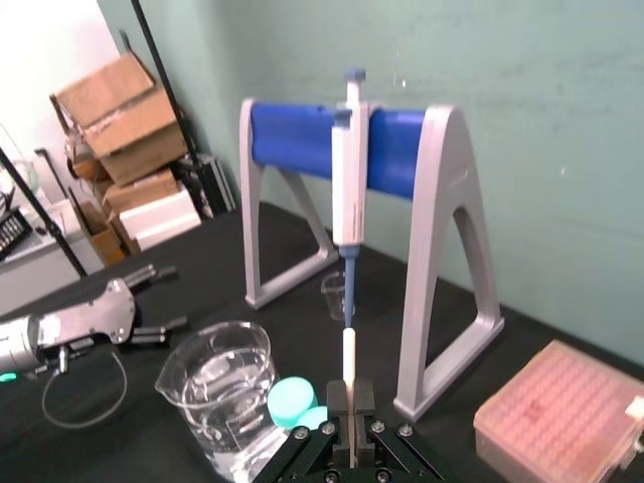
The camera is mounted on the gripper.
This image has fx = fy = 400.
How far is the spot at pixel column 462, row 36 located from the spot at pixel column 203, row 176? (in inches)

33 inches

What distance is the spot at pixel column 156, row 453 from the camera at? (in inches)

16 inches

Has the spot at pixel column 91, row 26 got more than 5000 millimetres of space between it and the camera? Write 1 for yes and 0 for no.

0

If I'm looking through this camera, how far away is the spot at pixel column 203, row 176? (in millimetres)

1212 millimetres

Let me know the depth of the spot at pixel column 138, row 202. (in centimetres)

173 centimetres

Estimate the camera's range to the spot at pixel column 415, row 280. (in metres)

0.33 metres

